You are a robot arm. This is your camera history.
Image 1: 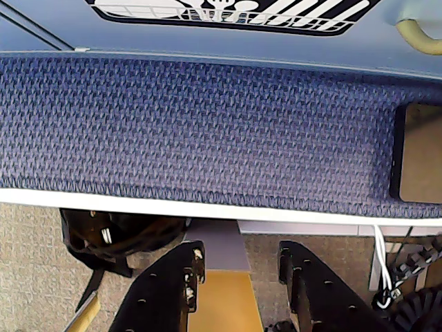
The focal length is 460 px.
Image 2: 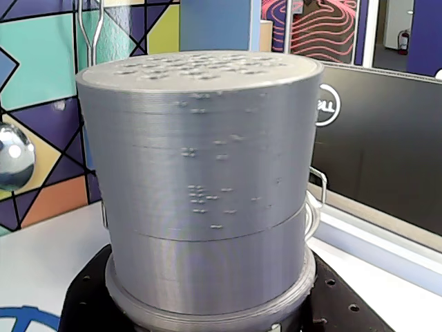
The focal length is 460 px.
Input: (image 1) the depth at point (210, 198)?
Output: 27.9 cm
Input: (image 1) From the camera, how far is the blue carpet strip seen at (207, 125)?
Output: 27.3 cm
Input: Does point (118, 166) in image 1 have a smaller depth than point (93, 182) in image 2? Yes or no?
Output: Yes
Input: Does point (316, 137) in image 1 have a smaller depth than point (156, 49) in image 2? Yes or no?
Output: Yes
